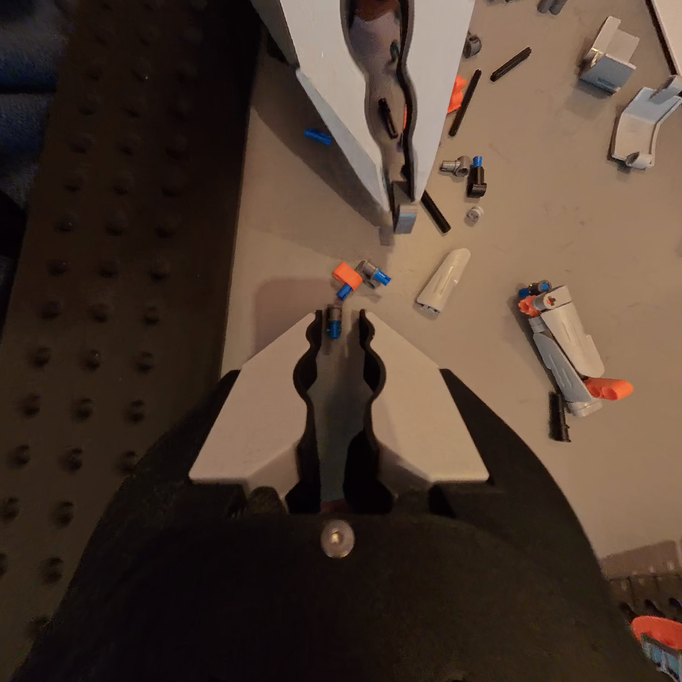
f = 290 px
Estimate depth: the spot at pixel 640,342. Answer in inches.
6.2in
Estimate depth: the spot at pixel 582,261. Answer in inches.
6.5in
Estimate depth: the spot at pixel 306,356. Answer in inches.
3.9in
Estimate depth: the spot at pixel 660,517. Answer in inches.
5.7in
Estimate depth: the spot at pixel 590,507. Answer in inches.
5.7in
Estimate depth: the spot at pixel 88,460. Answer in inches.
4.9in
